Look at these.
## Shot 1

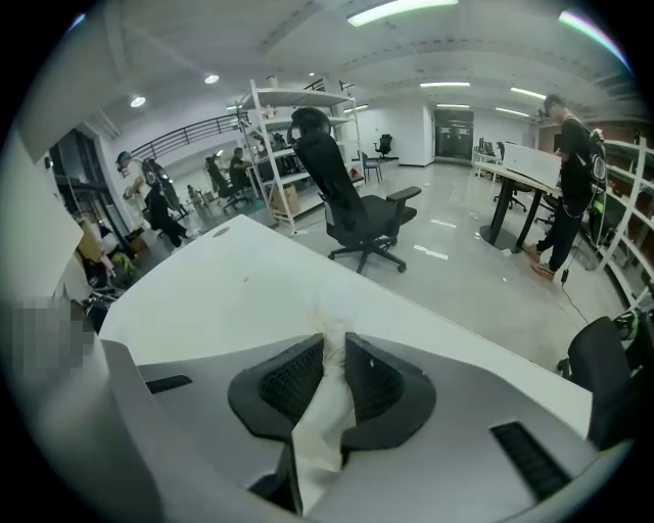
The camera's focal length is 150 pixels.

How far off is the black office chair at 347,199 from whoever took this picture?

Depth: 72.0 centimeters.

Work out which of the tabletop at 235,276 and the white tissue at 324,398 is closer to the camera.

The white tissue is nearer.

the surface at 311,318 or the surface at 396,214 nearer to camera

That would be the surface at 311,318.

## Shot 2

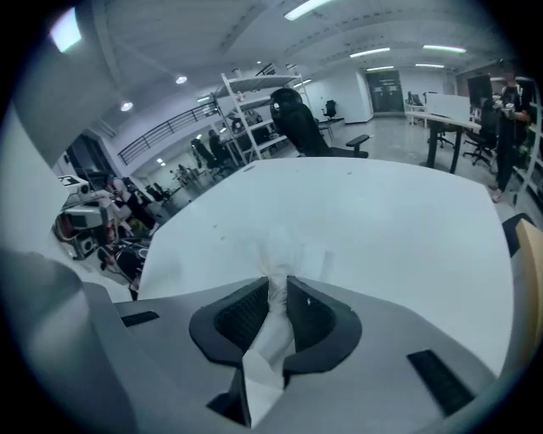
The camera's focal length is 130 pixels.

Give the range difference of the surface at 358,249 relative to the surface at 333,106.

Around -429.8 centimeters, I think.

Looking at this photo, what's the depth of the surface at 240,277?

Around 13.6 centimeters.

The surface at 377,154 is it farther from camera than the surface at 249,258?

Yes

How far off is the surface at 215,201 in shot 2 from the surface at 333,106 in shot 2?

The distance is about 685.9 centimeters.

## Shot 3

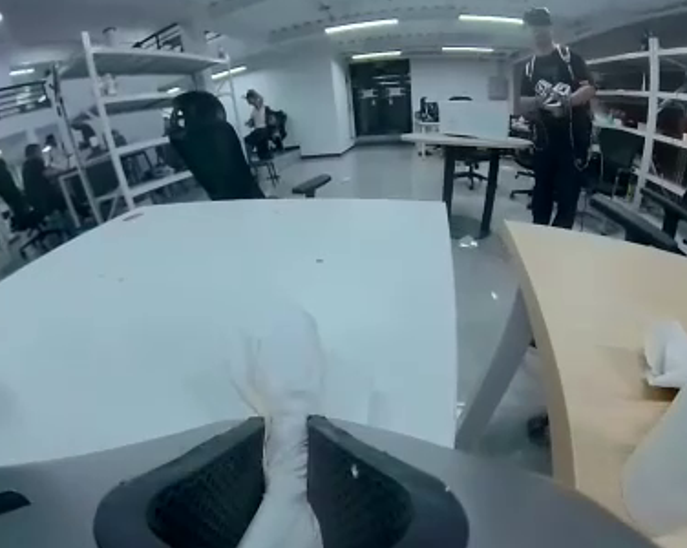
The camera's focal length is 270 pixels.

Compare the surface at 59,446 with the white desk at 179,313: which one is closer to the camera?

The surface at 59,446, by the look of it.

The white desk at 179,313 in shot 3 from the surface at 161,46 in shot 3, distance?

approx 808.8 centimeters

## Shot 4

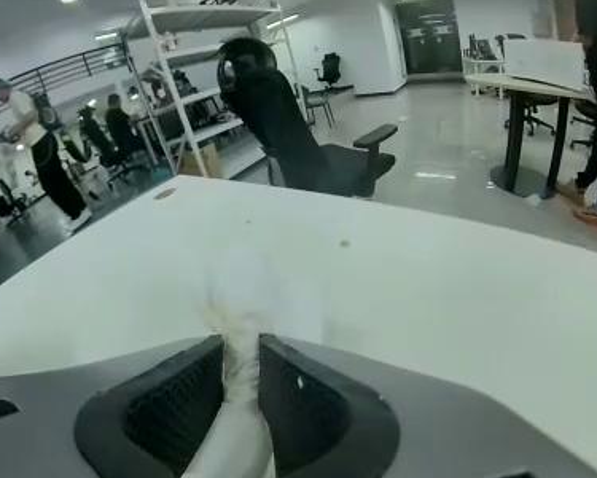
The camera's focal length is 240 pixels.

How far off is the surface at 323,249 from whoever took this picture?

24.7 centimeters, roughly.

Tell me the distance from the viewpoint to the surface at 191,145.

Around 190.9 centimeters.

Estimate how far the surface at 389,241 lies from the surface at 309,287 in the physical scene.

About 9.3 centimeters apart.

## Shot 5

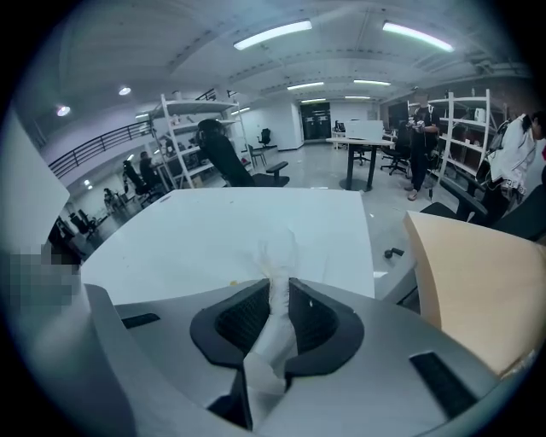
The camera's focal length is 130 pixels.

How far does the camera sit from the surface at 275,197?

Somewhere near 28.1 centimeters.

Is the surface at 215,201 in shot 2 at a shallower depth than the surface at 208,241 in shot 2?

No

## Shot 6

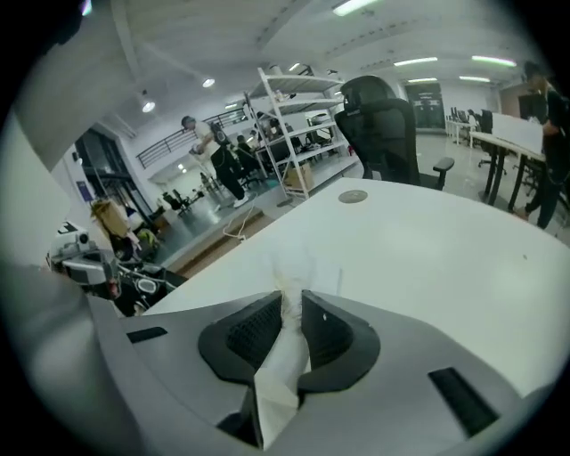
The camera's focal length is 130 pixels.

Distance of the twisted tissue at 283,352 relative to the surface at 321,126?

I'd say 252.8 centimeters.

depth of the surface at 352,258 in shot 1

140.5 centimeters, roughly.

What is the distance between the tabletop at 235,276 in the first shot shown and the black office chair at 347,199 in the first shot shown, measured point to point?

I get 63.8 centimeters.

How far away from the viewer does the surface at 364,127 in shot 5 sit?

Close to 121.8 centimeters.

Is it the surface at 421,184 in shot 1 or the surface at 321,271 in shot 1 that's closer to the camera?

The surface at 321,271 in shot 1 is nearer.

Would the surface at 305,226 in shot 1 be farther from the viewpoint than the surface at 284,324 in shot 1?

Yes

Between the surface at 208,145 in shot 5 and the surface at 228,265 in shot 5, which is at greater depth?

That would be the surface at 208,145 in shot 5.

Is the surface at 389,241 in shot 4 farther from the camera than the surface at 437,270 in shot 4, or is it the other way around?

The surface at 389,241 in shot 4.

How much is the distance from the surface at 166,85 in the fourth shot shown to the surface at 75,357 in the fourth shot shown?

They're about 239.5 centimeters apart.

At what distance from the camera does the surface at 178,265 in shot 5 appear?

Estimated at 15.7 centimeters.

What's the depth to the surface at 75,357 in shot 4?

Roughly 16.1 centimeters from the viewpoint.

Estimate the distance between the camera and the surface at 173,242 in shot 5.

Around 20.4 centimeters.

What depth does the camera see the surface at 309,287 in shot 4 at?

Looks like 21.0 centimeters.

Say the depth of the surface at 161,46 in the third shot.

Looks like 460.8 centimeters.

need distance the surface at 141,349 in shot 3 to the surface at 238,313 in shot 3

It comes to 9.0 centimeters.

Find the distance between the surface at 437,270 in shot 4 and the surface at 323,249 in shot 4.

About 10.5 centimeters.

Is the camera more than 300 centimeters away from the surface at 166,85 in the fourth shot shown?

No

